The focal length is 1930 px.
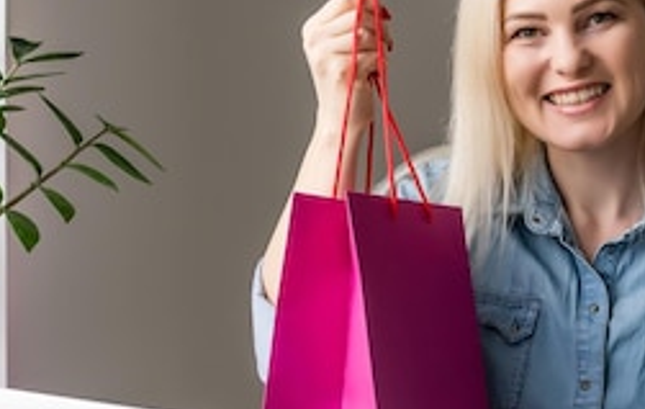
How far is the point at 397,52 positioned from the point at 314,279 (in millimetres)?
1518

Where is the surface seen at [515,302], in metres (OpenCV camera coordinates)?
(0.19, 0.10, 1.92)

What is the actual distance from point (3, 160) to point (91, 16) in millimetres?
490

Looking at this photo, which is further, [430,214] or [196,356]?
[196,356]

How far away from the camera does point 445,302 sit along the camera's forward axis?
162cm

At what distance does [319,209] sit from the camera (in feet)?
4.98

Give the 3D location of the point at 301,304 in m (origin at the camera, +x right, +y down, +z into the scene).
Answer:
(-0.02, 0.08, 1.51)

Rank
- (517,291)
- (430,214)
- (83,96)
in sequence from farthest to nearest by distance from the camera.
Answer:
1. (83,96)
2. (517,291)
3. (430,214)

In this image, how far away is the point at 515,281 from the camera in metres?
1.93

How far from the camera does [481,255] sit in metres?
1.94

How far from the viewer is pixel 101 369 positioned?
7.87ft

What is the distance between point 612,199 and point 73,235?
2.33 ft

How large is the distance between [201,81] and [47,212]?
0.76 meters

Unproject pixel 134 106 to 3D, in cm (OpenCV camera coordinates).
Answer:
(-26, -14, 272)

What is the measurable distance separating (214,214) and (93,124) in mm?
437

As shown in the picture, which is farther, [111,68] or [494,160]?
[111,68]

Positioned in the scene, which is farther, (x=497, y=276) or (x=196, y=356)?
(x=196, y=356)

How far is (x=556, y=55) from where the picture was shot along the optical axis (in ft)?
6.11

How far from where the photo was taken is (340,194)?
171 centimetres

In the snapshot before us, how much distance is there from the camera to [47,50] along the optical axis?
217 cm

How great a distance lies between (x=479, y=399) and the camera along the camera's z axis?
163cm

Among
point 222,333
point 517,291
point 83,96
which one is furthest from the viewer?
point 222,333

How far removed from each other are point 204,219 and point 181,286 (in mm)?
113
